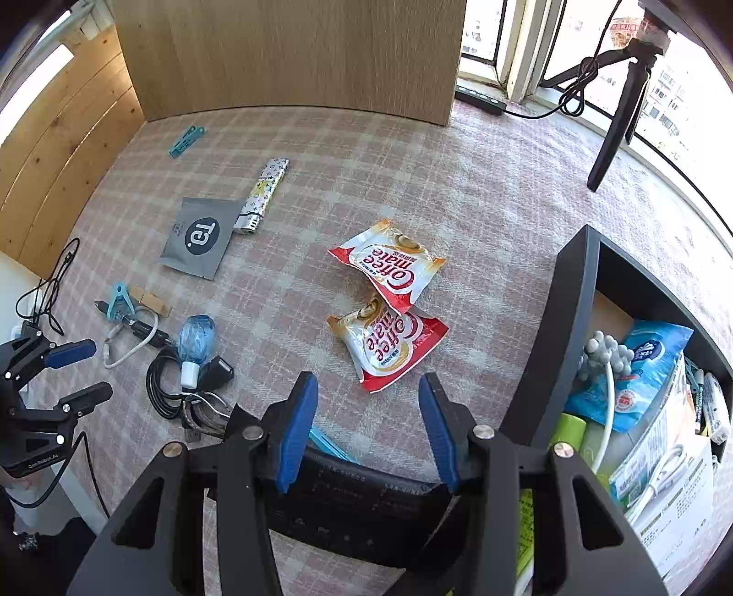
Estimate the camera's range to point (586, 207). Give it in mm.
201 millimeters.
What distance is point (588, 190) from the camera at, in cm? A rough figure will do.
21 centimeters.
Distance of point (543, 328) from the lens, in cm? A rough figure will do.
17 centimeters.
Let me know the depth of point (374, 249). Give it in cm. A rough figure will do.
19 centimeters.
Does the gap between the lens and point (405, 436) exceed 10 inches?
No.
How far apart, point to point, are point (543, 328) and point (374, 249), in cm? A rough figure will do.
13 centimeters.
